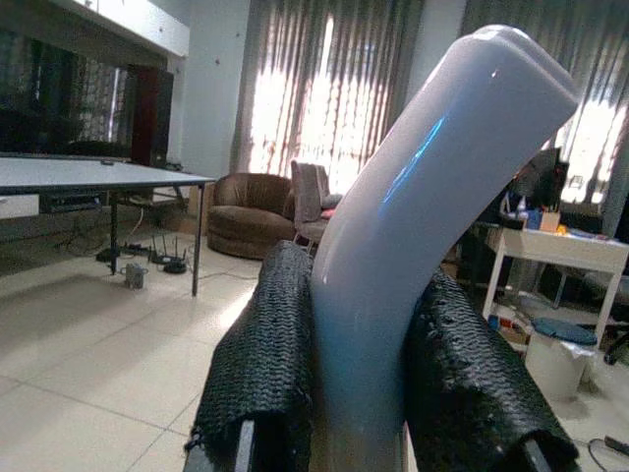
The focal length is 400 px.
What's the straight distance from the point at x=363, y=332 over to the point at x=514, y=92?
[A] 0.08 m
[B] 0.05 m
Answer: B
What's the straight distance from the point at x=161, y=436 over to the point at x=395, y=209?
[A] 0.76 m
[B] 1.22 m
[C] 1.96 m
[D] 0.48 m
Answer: B
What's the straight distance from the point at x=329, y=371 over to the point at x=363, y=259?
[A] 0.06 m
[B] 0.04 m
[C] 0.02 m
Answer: C
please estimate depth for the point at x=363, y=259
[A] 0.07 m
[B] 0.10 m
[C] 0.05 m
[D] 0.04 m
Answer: A
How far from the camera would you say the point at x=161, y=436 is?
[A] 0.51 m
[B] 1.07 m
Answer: B
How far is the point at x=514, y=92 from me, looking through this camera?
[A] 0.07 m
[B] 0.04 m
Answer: A
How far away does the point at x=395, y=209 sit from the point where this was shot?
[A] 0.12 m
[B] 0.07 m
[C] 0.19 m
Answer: B
